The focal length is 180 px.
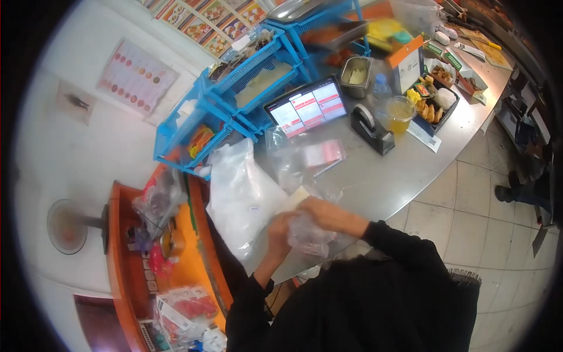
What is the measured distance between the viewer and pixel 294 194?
47.4cm

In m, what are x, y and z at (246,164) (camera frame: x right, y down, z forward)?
(-0.163, -0.069, 0.655)

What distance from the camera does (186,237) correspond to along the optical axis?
0.860 metres

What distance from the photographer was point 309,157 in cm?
58.8

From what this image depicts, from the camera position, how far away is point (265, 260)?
37.4 centimetres

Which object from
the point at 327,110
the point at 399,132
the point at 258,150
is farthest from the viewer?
the point at 258,150

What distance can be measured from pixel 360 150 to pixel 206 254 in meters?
0.802

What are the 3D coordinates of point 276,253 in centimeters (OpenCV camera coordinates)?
(-3.2, 15.4, 37.2)

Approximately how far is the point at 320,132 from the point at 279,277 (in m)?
0.498

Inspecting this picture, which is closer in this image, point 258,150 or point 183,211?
point 258,150

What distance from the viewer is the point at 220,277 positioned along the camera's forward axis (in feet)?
2.407

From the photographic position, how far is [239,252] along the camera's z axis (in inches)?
24.31

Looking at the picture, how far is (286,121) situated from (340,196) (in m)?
0.312

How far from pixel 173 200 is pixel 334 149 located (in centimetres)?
80.1

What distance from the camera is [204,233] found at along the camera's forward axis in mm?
830

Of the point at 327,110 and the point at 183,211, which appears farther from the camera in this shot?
the point at 183,211

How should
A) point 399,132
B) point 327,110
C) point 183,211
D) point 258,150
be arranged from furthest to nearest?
point 183,211
point 258,150
point 327,110
point 399,132

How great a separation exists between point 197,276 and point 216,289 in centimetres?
21.2

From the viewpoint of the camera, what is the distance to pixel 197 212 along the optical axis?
854mm

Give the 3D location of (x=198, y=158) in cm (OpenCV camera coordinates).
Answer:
(-36.1, -9.5, 63.5)

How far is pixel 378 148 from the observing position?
19.54 inches

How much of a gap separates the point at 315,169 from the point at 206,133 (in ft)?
1.474
